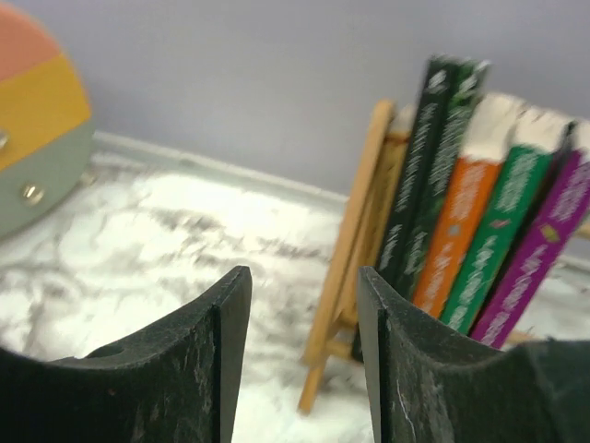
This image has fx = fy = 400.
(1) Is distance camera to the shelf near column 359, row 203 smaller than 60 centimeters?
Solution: Yes
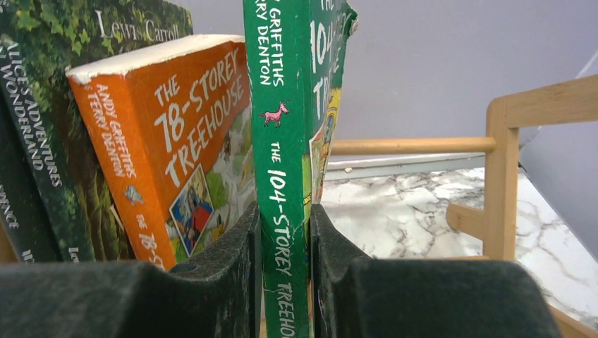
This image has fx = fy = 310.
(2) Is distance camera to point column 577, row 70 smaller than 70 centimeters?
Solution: Yes
